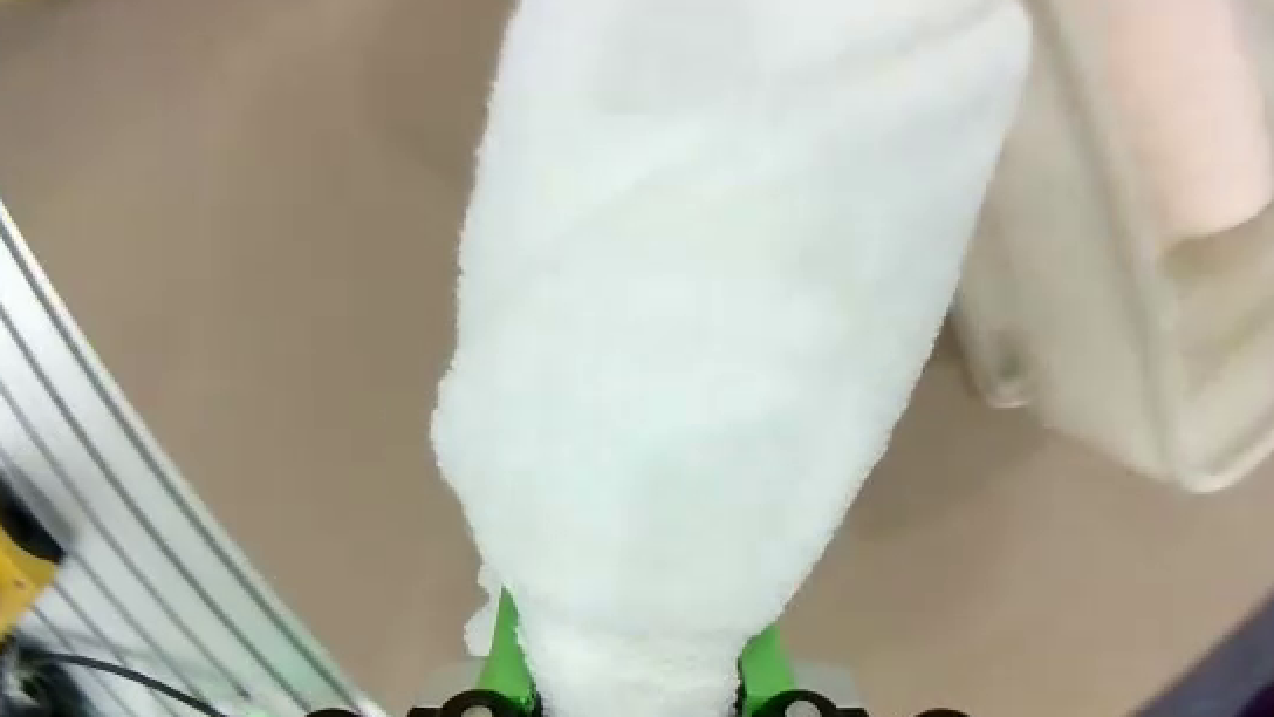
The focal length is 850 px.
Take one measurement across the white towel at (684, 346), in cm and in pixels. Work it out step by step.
Actual size: about 6.6 cm
Endpoints: (458, 291), (906, 401)
Size in pixels = sqrt((906 - 458)^2 + (401 - 291)^2) = 461 px
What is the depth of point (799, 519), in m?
0.114
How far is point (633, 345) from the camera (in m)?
0.105
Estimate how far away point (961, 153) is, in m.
0.106
